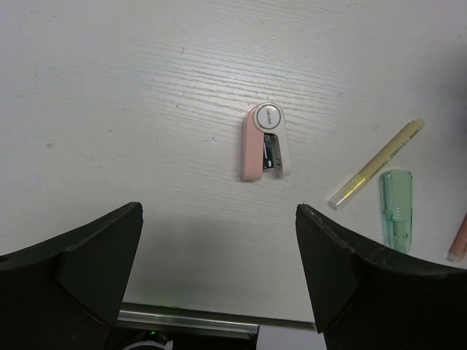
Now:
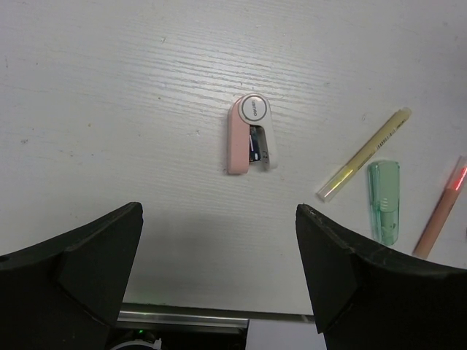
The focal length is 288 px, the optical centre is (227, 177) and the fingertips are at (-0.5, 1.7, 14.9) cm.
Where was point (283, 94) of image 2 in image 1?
[297, 103]
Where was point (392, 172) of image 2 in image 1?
[404, 182]
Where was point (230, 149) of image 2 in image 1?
[244, 156]
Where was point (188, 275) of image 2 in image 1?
[199, 278]
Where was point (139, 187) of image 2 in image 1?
[155, 191]
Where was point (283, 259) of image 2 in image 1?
[294, 265]
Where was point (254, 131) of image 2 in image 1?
[268, 139]
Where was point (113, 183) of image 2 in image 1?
[130, 187]
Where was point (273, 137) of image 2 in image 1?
[286, 145]
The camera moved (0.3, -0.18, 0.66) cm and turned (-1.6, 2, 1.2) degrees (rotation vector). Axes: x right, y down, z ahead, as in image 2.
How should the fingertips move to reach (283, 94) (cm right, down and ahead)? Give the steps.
In image 1: (297, 103)
Lens distortion: small
Corrected for the turn = (297, 103) rotated by (1.6, -2, -1.2) degrees = (285, 94)
Disparity in x = 285 − 283 = 2 px, too small to triangulate
Depth by eye ≈ 26.0 cm
Right of the camera = (x − centre x) × depth ÷ focal length = (283 − 227) × 26.0 ÷ 288 = 5.1 cm
Down from the camera = (y − centre y) × depth ÷ focal length = (94 − 177) × 26.0 ÷ 288 = -7.5 cm
From the fingertips = (right, down, depth) − fingertips = (5.1, -7.5, 26.0) − (-0.5, 1.7, 14.9) = (5.6, -9.2, 11.1) cm
Between the fingers? no
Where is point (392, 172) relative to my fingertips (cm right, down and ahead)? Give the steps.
In image 1: (404, 182)
Lens distortion: small
Corrected for the turn = (404, 182) rotated by (1.6, -2, -1.2) degrees = (390, 170)
Disparity in x = 390 − 392 = -2 px, too small to triangulate
Depth by eye ≈ 27.2 cm
Right of the camera = (x − centre x) × depth ÷ focal length = (392 − 227) × 27.2 ÷ 288 = 15.6 cm
Down from the camera = (y − centre y) × depth ÷ focal length = (172 − 177) × 27.2 ÷ 288 = -0.5 cm
From the fingertips = (right, down, depth) − fingertips = (15.6, -0.5, 27.2) − (-0.5, 1.7, 14.9) = (16.1, -2.2, 12.3) cm
Between the fingers? no
